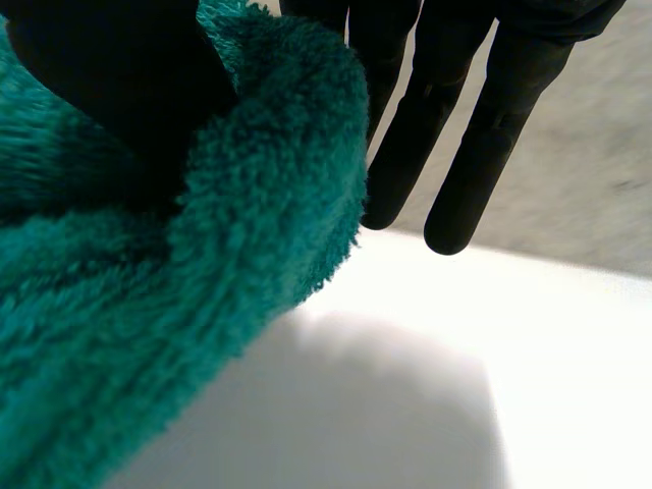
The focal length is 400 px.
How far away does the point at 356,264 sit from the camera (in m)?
0.475

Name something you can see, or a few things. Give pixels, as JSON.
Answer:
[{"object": "towel", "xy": [123, 337]}, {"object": "desk", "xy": [408, 387]}]

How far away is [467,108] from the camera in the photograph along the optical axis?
1.661 ft

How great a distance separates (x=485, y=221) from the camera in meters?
0.527

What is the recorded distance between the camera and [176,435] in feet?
0.923
